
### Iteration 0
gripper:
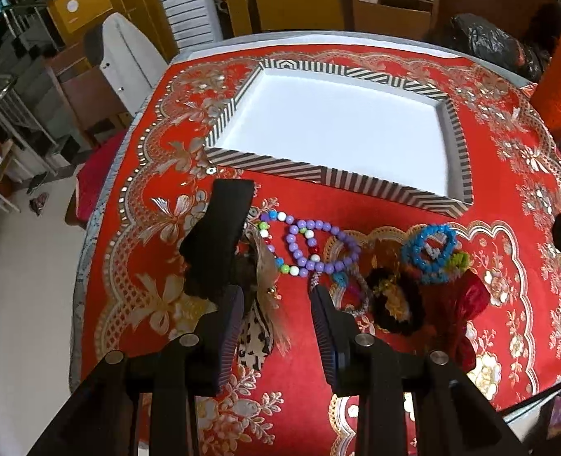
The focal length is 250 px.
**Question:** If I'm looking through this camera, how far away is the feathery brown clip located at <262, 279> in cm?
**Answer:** roughly 22cm

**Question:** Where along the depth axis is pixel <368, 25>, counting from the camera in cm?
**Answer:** roughly 68cm

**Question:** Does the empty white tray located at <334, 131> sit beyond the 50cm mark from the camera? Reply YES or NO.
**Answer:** NO


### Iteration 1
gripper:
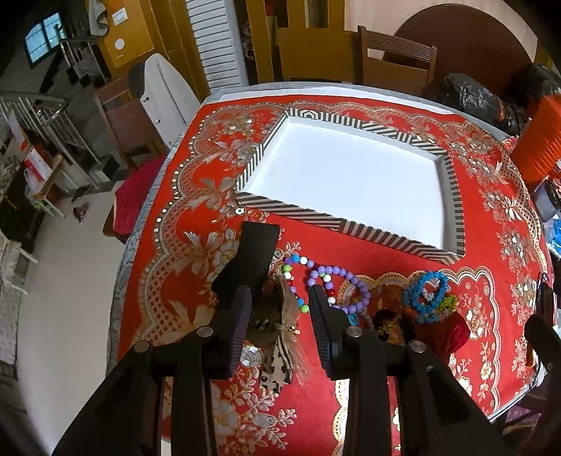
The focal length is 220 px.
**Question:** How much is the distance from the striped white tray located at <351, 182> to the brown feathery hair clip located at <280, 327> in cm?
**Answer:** roughly 23cm

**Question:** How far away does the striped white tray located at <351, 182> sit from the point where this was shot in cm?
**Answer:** roughly 32cm

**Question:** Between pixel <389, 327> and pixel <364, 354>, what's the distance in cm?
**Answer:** roughly 18cm

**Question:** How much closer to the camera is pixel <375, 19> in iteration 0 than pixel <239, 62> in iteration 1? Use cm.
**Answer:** 19cm


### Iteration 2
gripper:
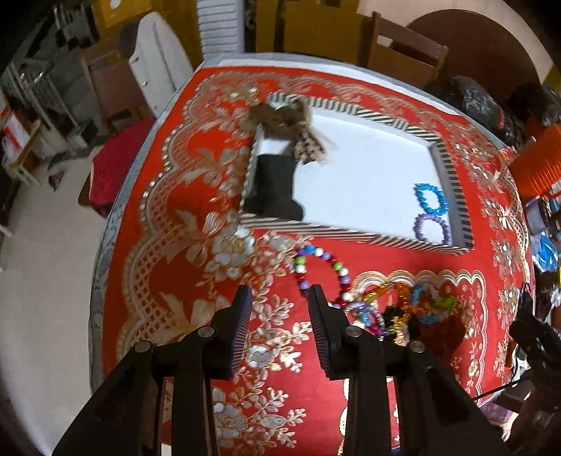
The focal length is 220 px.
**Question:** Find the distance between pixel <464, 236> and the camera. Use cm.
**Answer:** roughly 24cm


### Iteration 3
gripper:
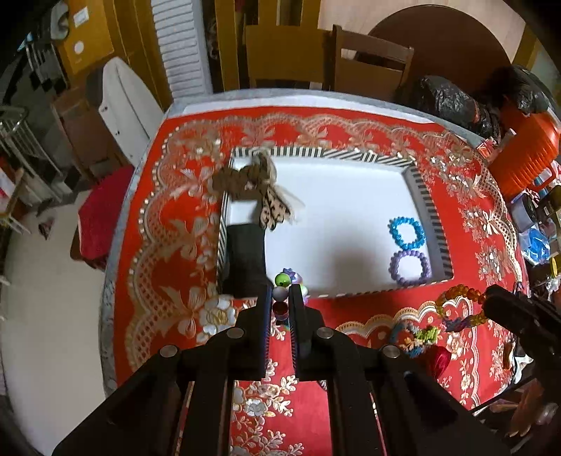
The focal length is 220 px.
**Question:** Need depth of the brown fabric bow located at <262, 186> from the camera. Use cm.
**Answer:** roughly 29cm


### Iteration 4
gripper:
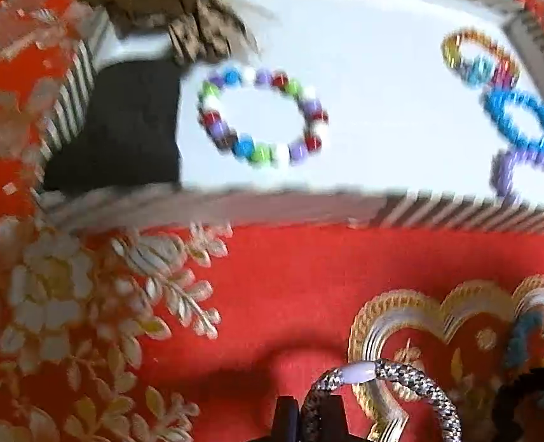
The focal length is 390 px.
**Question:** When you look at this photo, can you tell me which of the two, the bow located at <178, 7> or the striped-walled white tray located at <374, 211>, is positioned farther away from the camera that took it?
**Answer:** the bow

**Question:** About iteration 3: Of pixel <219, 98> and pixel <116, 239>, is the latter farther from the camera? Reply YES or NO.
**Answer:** NO

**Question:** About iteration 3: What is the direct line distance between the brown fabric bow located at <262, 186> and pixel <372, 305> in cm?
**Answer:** roughly 22cm

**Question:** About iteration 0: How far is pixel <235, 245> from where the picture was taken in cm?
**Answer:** roughly 24cm

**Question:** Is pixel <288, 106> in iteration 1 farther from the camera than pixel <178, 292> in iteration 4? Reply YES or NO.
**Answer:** YES

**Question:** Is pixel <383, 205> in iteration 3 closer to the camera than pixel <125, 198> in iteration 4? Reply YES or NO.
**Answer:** NO

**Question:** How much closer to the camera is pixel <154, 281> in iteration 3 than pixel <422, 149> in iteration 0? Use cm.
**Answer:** 4cm

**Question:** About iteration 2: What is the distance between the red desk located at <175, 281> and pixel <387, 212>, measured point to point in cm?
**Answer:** roughly 28cm

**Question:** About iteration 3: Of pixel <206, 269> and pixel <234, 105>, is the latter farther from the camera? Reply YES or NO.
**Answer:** YES

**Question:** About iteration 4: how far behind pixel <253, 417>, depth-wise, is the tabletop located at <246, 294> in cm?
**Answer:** roughly 2cm

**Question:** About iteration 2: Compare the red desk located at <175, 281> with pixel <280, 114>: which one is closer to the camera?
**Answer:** the red desk located at <175, 281>

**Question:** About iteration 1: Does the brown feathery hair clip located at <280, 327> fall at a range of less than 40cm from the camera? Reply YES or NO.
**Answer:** YES

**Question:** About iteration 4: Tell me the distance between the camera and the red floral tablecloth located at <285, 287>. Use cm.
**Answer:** roughly 17cm

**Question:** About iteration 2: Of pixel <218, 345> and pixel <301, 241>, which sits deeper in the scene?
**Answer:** pixel <301, 241>

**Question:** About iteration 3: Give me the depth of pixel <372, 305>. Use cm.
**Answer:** roughly 26cm

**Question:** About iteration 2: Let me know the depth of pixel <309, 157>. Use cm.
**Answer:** roughly 27cm

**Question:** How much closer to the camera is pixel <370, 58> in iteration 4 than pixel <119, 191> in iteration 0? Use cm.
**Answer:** 8cm

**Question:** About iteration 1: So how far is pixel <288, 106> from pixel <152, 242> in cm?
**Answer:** roughly 41cm

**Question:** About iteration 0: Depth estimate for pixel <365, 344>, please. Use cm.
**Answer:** roughly 7cm

